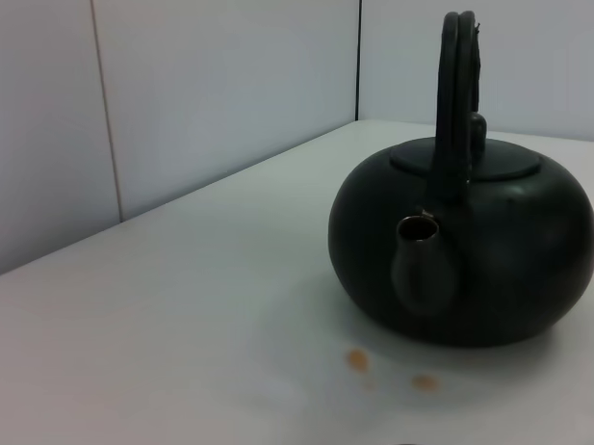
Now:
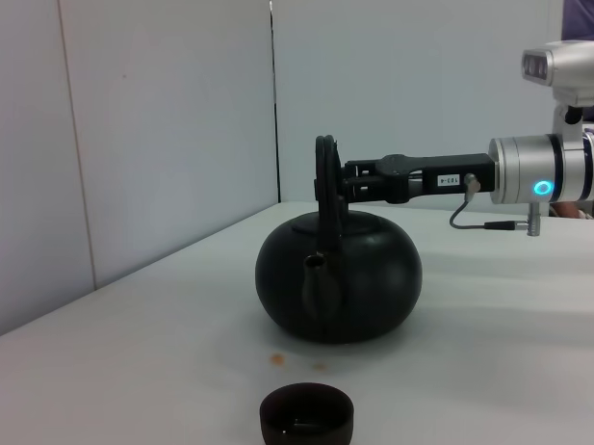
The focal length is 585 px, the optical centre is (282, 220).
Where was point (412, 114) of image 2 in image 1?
[545, 10]
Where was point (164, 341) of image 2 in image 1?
[194, 310]
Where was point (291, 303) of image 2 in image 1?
[382, 280]
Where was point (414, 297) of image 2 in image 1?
[582, 286]
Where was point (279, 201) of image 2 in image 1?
[357, 119]
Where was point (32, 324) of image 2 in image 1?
[30, 266]
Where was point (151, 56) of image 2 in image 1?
out of view
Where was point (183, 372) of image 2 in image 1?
[215, 367]
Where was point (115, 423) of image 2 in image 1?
out of view
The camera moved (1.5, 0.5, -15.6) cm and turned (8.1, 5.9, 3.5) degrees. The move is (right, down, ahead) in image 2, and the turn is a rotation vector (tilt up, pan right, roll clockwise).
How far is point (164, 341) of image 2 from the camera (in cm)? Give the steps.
Same point in image 1: (194, 310)
Lens distortion: small
Corrected for the turn = (194, 310) rotated by (-8.1, -5.9, -3.5) degrees = (136, 408)
Parallax in y = 408 - 341 = 67 px
Pixels from centre = 408 - 220 = 188 px
Depth = (focal length * move down - pixels from centre * move ahead) / parallax = (585 * 0.5 - 188 * (-15.6)) / 67 = (292.5 - (-2932.8)) / 67 = 3225.3 / 67 = 48.1 cm
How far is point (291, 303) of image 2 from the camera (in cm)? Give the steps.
Same point in image 1: (382, 280)
Lens distortion: small
Corrected for the turn = (382, 280) rotated by (-8.1, -5.9, -3.5) degrees = (329, 360)
Parallax in y = 360 - 303 = 57 px
Pixels from centre = 360 - 220 = 140 px
Depth = (focal length * move down - pixels from centre * move ahead) / parallax = (585 * 0.5 - 140 * (-15.6)) / 57 = (292.5 - (-2184)) / 57 = 2476.5 / 57 = 43.4 cm
